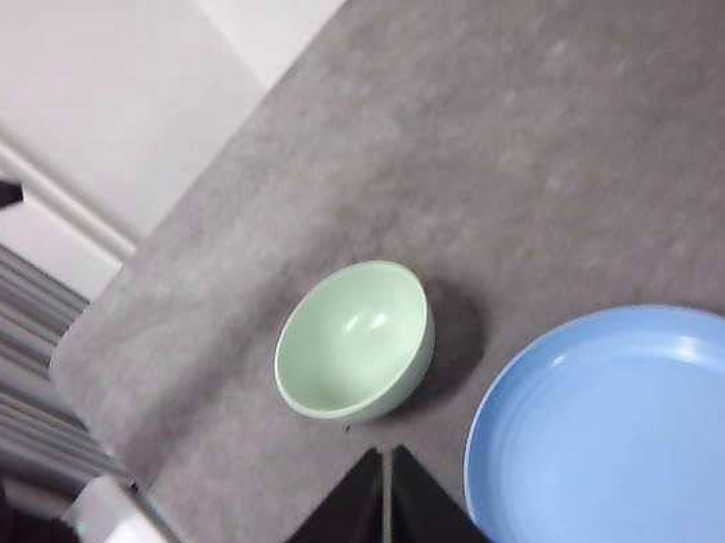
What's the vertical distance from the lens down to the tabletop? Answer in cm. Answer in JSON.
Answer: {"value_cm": 37.4}
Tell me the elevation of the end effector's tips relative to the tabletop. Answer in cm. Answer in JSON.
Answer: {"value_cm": 27.1}
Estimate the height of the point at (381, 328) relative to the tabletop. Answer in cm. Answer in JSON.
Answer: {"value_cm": 1.6}
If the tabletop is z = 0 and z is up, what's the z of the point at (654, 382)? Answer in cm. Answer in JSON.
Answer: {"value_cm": 0.0}
